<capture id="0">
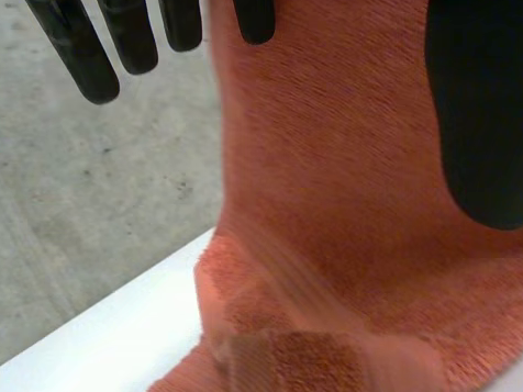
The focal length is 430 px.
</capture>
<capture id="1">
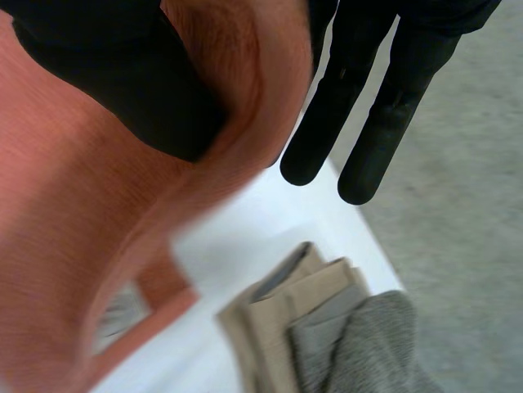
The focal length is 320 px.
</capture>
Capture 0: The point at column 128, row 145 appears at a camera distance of 59.0 cm.
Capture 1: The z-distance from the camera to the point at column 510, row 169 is 49.7 cm.
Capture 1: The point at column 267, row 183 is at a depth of 45.7 cm.
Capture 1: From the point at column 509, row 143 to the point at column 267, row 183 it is 38.0 cm.
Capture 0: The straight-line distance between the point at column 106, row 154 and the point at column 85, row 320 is 21.1 cm.
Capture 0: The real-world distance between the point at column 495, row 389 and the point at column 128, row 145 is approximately 52.7 cm.
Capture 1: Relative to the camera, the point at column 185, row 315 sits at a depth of 28.1 cm.
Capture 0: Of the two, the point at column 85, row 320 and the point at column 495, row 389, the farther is the point at column 85, row 320.
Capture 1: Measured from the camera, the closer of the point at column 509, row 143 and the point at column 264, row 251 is the point at column 264, row 251.
